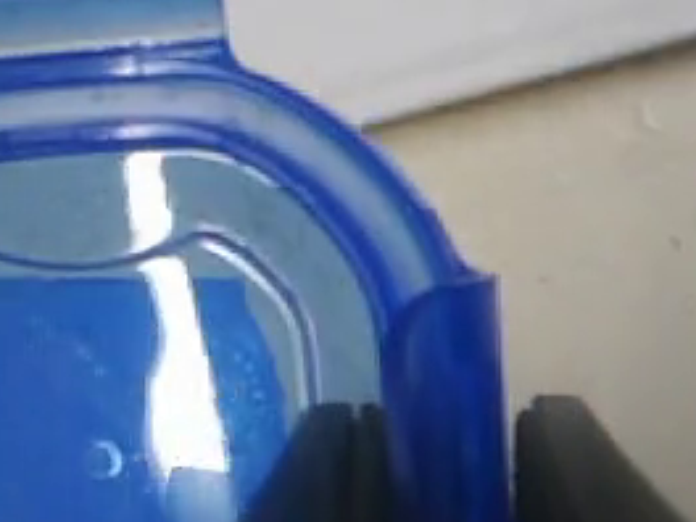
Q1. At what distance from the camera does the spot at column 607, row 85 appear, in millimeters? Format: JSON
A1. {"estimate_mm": 281}

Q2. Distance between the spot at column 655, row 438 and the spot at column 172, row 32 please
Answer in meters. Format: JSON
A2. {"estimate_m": 0.166}

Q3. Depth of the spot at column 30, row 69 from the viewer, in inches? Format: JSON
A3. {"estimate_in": 4.9}

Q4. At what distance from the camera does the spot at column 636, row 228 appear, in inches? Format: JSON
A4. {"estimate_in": 10.6}

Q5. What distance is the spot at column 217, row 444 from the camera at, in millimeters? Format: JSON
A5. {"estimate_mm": 128}

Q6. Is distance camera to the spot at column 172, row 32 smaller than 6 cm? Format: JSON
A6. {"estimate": false}

